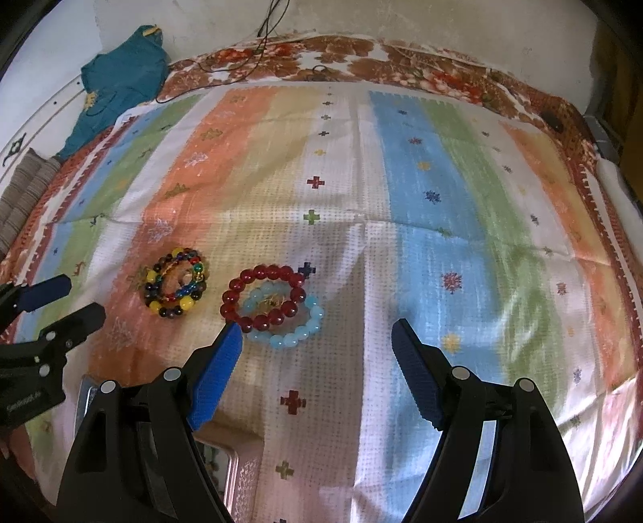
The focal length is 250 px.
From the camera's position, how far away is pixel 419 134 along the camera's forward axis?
34.6cm

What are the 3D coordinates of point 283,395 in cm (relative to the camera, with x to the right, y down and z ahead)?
(-2.9, 10.2, 17.1)

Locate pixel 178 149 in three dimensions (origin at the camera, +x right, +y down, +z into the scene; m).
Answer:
(-0.240, -0.192, 0.335)

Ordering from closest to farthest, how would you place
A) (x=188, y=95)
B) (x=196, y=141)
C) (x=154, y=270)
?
(x=154, y=270), (x=196, y=141), (x=188, y=95)

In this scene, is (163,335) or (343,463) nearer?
(343,463)

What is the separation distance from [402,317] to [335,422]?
0.336ft

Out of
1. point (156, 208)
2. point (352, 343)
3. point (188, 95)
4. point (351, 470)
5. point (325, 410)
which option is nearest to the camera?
point (351, 470)

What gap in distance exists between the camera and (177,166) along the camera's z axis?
0.312m

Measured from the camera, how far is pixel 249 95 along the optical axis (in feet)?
1.390

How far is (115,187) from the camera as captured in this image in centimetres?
30.1

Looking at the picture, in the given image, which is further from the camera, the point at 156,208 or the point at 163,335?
the point at 156,208

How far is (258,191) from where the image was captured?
27.4 cm

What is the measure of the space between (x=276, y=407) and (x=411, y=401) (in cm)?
10.6

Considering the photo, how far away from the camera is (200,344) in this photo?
7.58 inches

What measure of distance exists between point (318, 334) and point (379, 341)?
0.050 metres

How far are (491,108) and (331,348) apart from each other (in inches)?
27.93

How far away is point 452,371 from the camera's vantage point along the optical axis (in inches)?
2.89

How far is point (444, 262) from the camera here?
0.224 meters

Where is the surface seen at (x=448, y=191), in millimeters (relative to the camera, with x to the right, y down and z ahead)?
(163, -92, 279)

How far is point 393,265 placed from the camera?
0.222m

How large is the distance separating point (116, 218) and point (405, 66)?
75.3 cm

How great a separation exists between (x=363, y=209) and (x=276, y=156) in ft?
0.477

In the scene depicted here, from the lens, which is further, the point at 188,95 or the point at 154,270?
the point at 188,95
